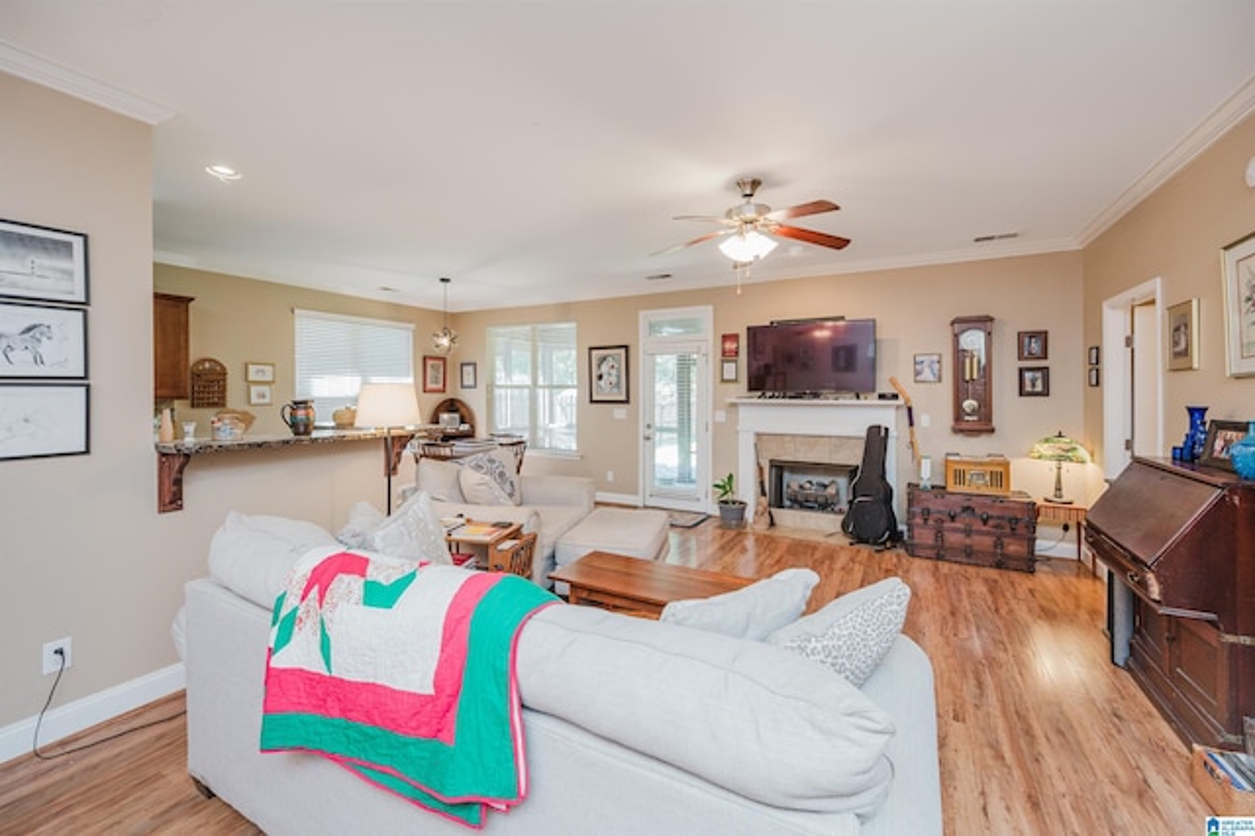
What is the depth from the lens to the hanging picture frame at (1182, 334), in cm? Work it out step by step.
Edge pixels: (1182, 301), (1182, 371)
True span across the view ~ 36.0 cm
Span in the image = 371 - 301 = 70 px
Focal length ~ 550 px
Distance = focal length * true span / span in the image = 550 * 36.0 / 70 = 282.9 cm
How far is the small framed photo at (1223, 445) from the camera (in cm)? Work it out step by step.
Edge pixels: (1232, 419), (1219, 470)
True span across the view ~ 21.7 cm
Span in the image = sqrt((1232 - 1219)**2 + (470 - 419)**2) = 53 px
Distance = focal length * true span / span in the image = 550 * 21.7 / 53 = 225.2 cm
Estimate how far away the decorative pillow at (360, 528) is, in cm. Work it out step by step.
Edge pixels: (372, 504), (347, 547)
True span across the view ~ 16.9 cm
Span in the image = sqrt((372 - 347)**2 + (547 - 504)**2) = 50 px
Distance = focal length * true span / span in the image = 550 * 16.9 / 50 = 185.9 cm
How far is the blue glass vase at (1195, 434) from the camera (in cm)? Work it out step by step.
Edge pixels: (1198, 406), (1191, 463)
True span across the view ~ 26.0 cm
Span in the image = sqrt((1198 - 1191)**2 + (463 - 406)**2) = 57 px
Distance = focal length * true span / span in the image = 550 * 26.0 / 57 = 250.9 cm
